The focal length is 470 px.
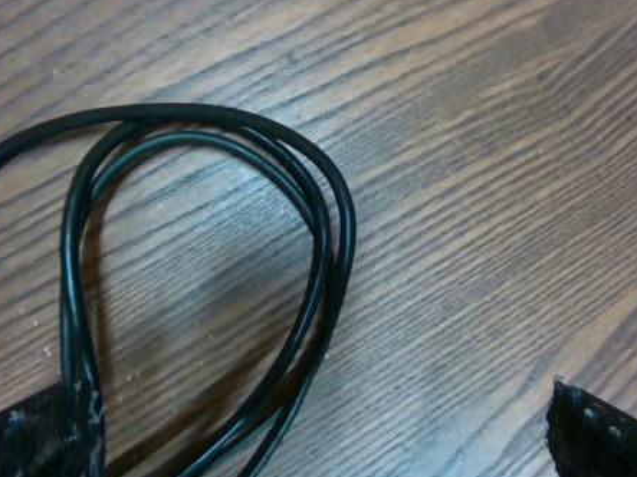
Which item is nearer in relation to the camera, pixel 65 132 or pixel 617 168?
pixel 65 132

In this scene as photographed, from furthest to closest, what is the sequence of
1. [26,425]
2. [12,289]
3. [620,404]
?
[620,404]
[12,289]
[26,425]

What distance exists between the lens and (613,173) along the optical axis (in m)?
0.18

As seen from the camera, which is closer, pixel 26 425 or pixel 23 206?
pixel 26 425

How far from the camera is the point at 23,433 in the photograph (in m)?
0.07

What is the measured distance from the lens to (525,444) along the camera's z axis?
17.0 cm

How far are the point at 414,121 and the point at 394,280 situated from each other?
0.06m

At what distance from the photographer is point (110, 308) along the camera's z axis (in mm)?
157

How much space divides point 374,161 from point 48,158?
0.365 feet

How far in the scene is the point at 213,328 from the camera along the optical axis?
0.525 feet

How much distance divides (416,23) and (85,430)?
16.5cm

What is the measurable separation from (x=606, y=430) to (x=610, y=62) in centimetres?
16.2

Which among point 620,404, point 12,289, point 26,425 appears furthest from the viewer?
point 620,404

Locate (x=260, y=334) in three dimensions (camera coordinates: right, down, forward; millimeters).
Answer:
(-20, 33, 162)

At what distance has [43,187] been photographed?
0.16 m

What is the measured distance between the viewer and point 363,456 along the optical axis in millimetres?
163

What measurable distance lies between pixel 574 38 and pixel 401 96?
75 millimetres

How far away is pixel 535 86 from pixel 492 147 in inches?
1.19

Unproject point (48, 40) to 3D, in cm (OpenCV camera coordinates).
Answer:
(-9.1, -6.7, 15.9)

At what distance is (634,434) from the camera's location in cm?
7.0

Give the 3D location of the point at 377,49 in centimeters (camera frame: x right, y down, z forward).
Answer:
(2.2, -7.0, 17.1)

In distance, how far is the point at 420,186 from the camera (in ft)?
0.56
